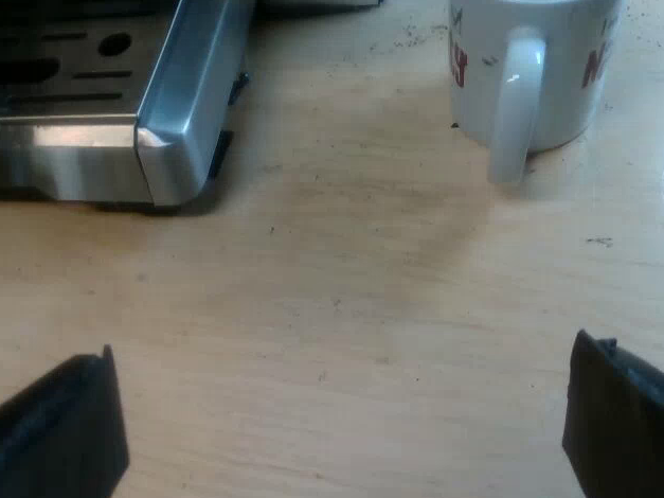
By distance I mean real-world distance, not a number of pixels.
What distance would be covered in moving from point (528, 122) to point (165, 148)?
0.172m

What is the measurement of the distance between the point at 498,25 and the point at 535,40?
1.8cm

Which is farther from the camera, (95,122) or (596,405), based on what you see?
(95,122)

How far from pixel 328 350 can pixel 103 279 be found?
5.17 inches

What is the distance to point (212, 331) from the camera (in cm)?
31.9

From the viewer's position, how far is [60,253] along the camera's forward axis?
0.361 meters

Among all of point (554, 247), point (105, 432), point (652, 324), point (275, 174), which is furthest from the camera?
point (275, 174)

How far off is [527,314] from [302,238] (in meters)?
0.120

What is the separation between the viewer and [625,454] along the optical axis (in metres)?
0.091

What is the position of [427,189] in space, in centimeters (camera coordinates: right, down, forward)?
(5.1, -3.2, 34.3)

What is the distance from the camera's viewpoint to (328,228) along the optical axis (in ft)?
1.118

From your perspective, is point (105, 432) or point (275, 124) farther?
point (275, 124)

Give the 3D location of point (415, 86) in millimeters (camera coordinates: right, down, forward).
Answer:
(49, -96, 385)

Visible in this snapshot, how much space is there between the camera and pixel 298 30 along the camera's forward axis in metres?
0.428

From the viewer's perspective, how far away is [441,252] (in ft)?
1.054

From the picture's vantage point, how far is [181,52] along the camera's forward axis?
35.0 cm

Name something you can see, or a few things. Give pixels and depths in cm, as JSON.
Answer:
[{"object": "white mug", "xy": [535, 70], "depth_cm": 27.0}]

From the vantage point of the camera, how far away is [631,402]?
0.089 m
